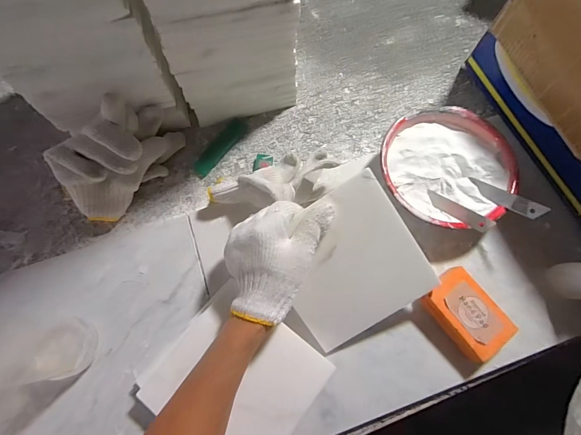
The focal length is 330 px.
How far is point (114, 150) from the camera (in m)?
0.379
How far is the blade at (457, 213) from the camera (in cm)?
40.0
